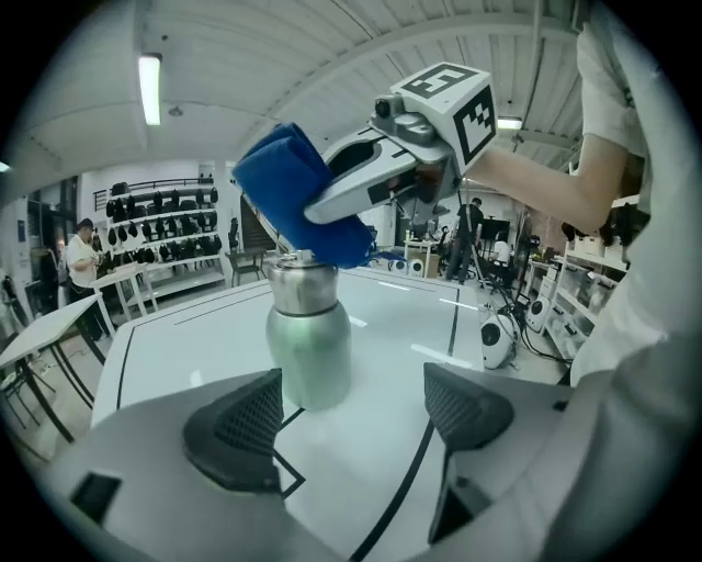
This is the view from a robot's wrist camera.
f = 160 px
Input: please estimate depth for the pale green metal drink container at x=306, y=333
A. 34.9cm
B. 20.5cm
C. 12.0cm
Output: C
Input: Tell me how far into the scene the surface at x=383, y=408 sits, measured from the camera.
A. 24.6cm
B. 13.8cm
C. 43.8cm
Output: B
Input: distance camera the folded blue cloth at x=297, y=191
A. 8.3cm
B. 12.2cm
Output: B
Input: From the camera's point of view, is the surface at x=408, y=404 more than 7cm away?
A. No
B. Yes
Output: B
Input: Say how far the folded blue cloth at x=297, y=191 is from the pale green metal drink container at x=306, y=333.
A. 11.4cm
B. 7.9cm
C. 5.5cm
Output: A
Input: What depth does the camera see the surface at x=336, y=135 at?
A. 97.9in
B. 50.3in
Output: A
